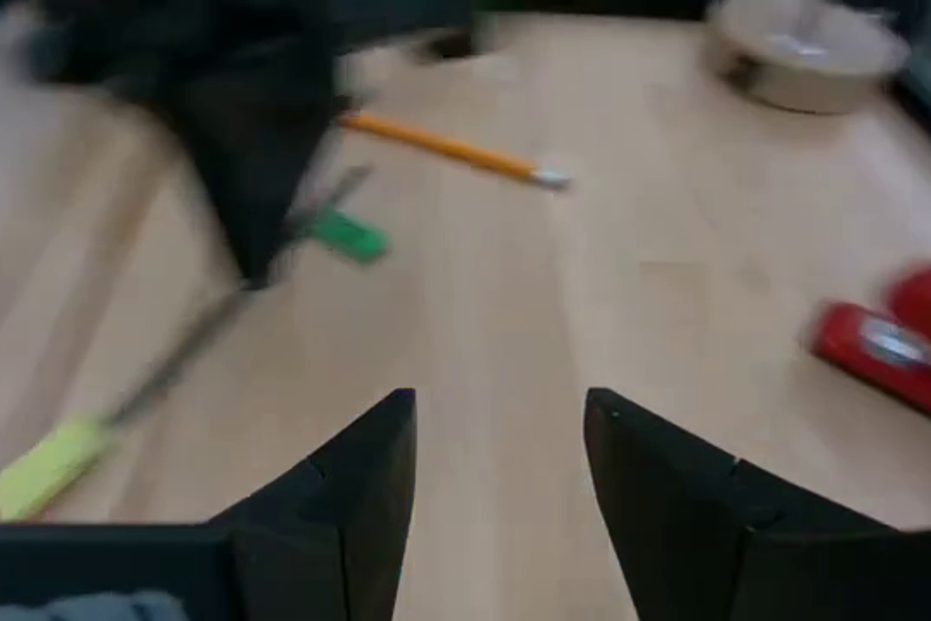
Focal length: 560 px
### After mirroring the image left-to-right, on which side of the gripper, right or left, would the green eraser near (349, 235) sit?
right

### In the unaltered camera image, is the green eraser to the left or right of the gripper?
left

